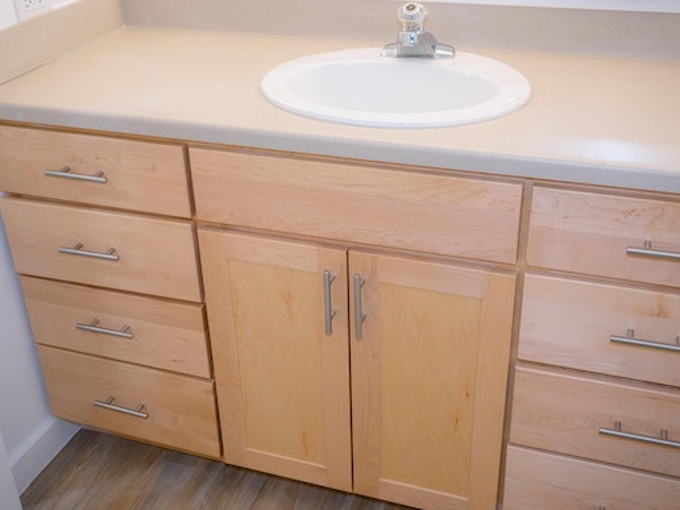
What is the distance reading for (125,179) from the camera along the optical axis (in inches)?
61.3

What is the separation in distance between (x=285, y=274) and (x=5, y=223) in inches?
23.9

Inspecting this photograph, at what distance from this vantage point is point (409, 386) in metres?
1.57

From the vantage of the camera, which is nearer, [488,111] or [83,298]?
[488,111]

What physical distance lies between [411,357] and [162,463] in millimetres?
738

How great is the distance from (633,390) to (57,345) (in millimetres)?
1178

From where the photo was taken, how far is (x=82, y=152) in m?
1.56

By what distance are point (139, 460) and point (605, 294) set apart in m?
1.15

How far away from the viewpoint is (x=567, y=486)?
5.05 ft

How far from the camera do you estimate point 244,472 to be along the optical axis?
1919 millimetres

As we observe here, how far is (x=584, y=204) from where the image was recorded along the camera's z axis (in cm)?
130

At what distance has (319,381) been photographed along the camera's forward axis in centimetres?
164

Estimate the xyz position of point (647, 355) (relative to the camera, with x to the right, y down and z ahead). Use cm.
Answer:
(50, 16, 138)

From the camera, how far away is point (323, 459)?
1724 millimetres

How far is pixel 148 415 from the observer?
1.82 meters

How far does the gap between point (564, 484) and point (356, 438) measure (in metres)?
0.40

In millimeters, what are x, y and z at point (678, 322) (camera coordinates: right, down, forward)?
(528, 105, 1338)

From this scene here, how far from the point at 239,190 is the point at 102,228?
32cm

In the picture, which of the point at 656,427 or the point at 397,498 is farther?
the point at 397,498

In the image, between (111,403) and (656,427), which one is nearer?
(656,427)

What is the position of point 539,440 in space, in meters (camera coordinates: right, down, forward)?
(0.36, 0.33, 1.52)
